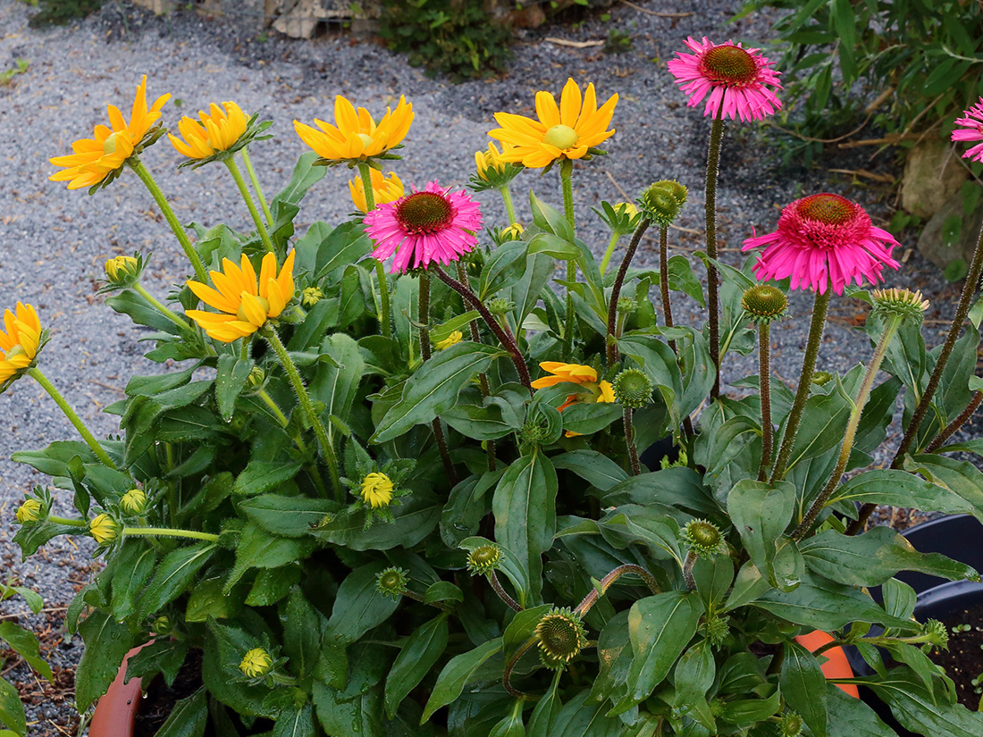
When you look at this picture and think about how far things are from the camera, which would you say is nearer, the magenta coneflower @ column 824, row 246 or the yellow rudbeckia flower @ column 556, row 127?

the magenta coneflower

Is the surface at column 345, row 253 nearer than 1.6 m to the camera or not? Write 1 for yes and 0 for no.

1

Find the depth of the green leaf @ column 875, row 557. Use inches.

28.3 in

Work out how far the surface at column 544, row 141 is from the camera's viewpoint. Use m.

0.772 m

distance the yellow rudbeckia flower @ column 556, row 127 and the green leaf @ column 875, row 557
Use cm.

33.0 cm

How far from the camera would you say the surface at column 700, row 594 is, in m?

0.720 m

